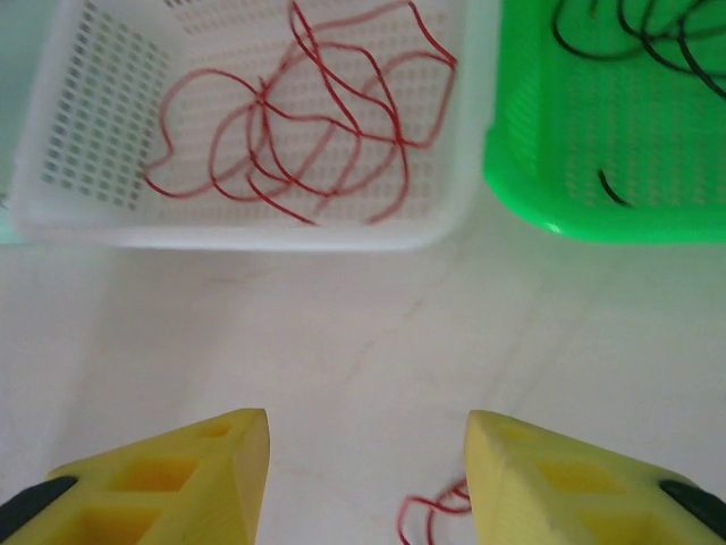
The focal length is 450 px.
If this photo were mirrored left to right, would the part of the white basket seen at (x=115, y=56) end up on the left half? no
If this photo were printed and then turned round through a full circle, which side would the white basket seen at (x=115, y=56) be on, right or left? left
